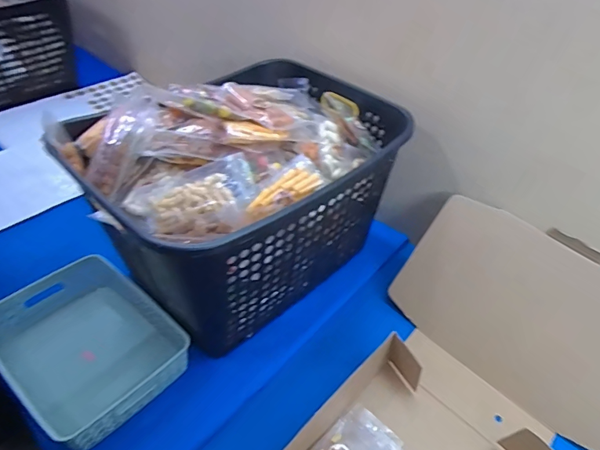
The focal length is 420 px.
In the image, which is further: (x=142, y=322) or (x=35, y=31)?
(x=35, y=31)

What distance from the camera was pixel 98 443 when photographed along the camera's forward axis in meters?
0.665

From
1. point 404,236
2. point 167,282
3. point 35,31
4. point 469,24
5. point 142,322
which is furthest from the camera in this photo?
point 35,31

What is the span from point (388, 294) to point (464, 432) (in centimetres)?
29.2

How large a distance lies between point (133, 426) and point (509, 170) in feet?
2.607

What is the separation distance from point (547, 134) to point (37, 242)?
1.146 m

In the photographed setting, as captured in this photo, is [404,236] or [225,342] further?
[404,236]

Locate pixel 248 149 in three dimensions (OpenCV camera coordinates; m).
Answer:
(-0.083, -0.124, 0.704)

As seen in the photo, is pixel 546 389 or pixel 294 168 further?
pixel 546 389

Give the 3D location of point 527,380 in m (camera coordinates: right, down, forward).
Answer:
(0.434, 0.297, 0.779)

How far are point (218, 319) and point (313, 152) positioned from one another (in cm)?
33.6

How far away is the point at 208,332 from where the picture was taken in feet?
2.381

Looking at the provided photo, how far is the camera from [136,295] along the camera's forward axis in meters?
0.870

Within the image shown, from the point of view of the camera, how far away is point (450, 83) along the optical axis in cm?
81.2

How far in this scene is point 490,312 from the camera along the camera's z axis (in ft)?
2.715

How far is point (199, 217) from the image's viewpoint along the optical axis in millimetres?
646

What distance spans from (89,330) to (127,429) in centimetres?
23.4

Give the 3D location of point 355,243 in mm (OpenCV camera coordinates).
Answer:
(124, 40, 924)

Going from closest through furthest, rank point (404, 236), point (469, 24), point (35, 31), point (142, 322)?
point (469, 24) < point (142, 322) < point (404, 236) < point (35, 31)

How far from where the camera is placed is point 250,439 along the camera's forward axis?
719 millimetres

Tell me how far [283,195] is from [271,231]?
0.232 feet

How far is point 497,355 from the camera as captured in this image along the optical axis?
2.667 feet

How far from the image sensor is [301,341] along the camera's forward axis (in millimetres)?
821
